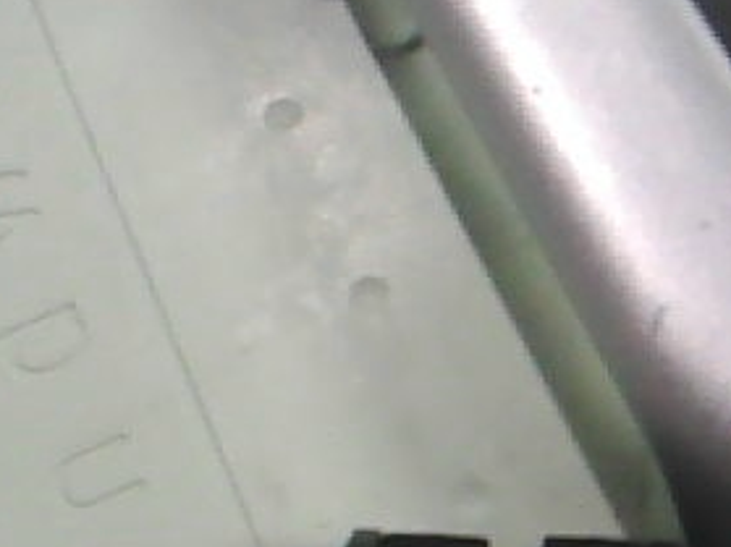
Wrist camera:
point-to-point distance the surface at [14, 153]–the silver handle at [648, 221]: 86 mm.
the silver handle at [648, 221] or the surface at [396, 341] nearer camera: The silver handle at [648, 221].
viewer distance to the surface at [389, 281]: 146 mm.
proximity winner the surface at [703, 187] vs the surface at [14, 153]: The surface at [703, 187].
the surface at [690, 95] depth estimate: 111 mm.
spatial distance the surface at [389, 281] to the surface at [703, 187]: 48 mm.
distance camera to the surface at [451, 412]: 137 mm.
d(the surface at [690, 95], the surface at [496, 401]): 42 mm.
